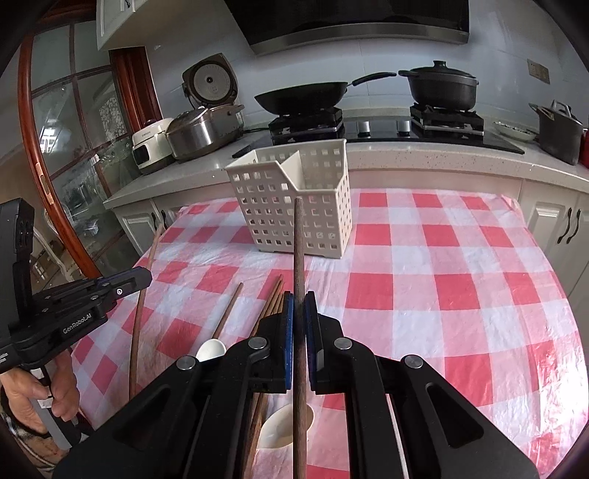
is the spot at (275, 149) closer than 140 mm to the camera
No.

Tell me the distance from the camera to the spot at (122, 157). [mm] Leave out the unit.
1116

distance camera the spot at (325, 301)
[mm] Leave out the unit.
262

